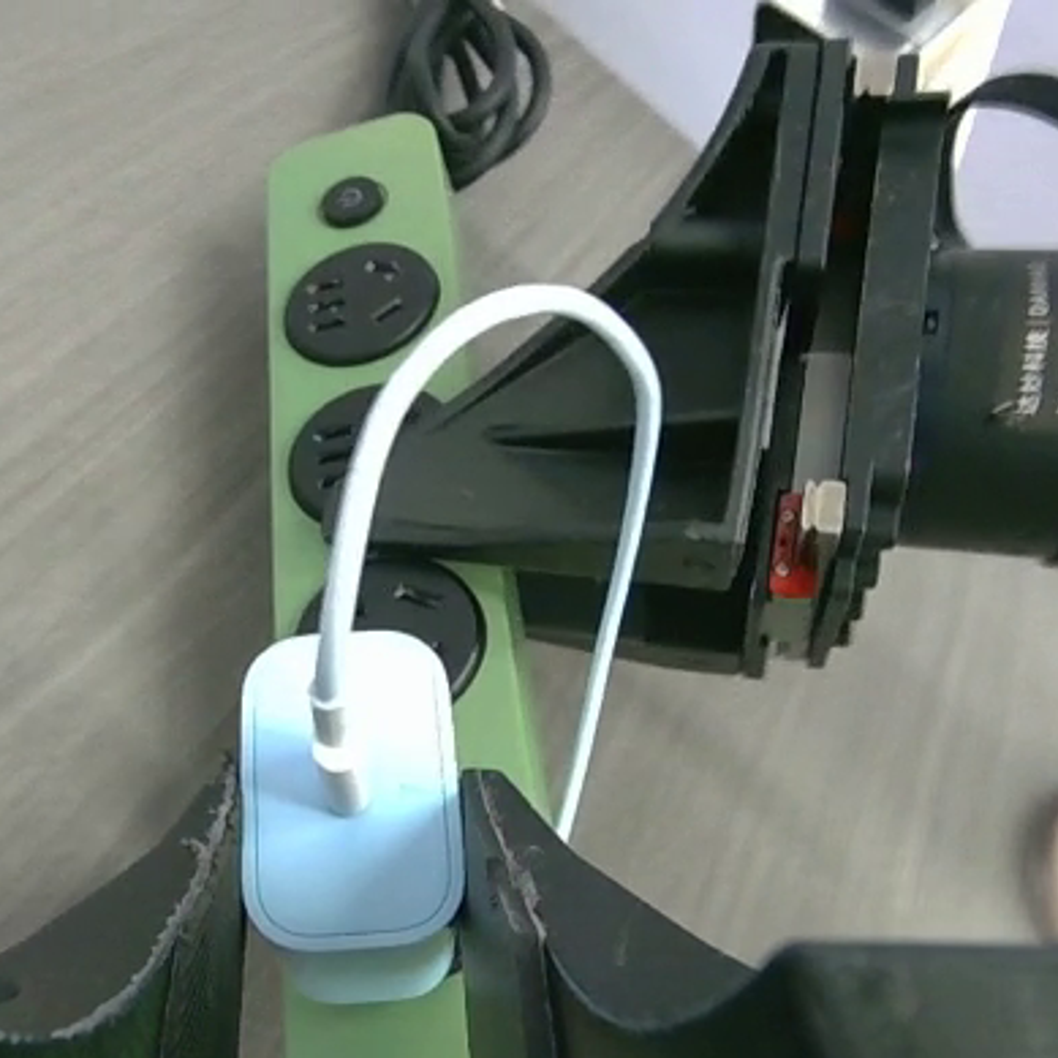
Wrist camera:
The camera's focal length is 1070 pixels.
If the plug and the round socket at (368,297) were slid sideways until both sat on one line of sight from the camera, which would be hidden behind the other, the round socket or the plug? the round socket
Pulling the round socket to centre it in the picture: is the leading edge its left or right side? right
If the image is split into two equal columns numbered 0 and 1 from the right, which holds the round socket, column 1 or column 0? column 1
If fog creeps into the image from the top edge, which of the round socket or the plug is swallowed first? the round socket
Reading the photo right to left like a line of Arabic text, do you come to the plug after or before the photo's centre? after
